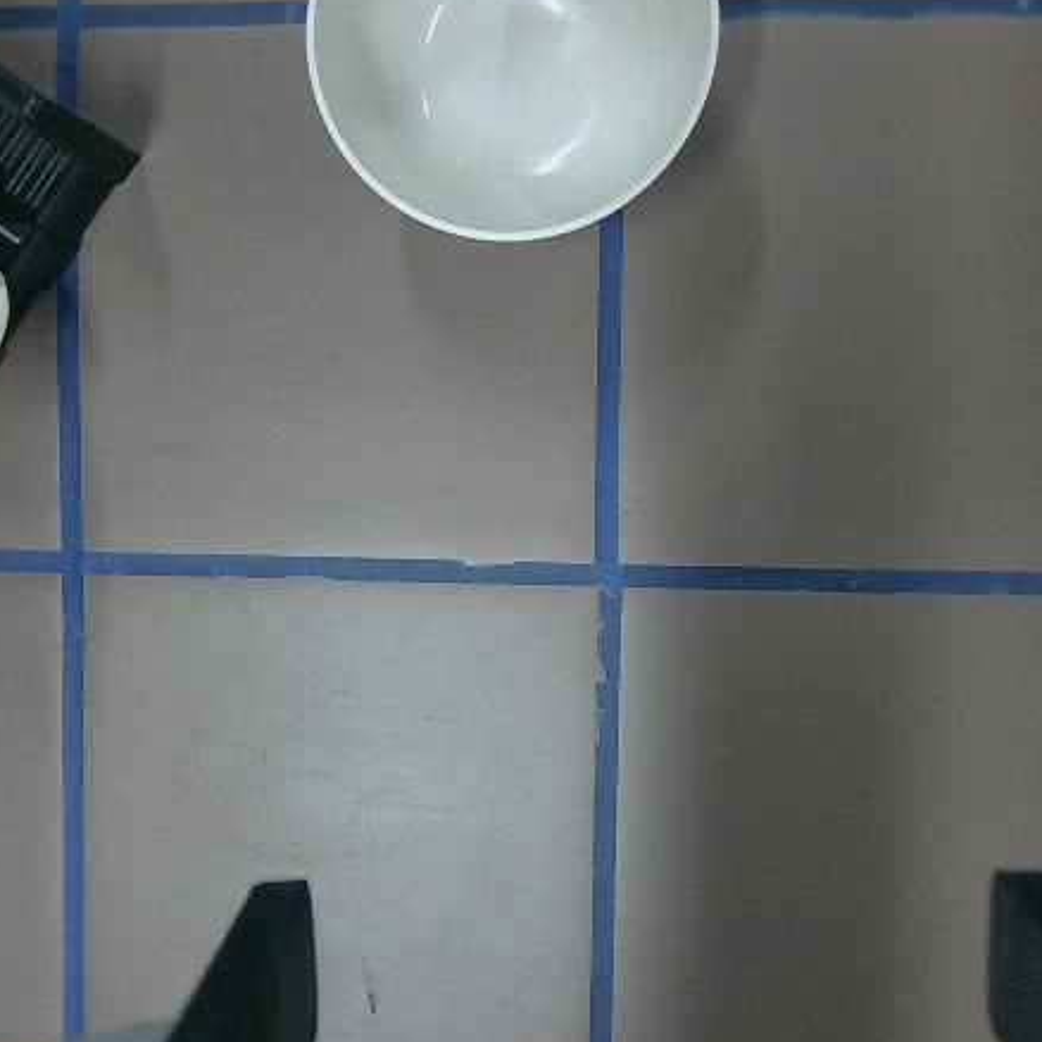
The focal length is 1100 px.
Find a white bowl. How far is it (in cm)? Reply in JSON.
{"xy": [512, 77], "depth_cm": 45.5}
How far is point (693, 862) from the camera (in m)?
0.479
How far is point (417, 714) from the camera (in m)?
0.484
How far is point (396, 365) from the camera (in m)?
0.475
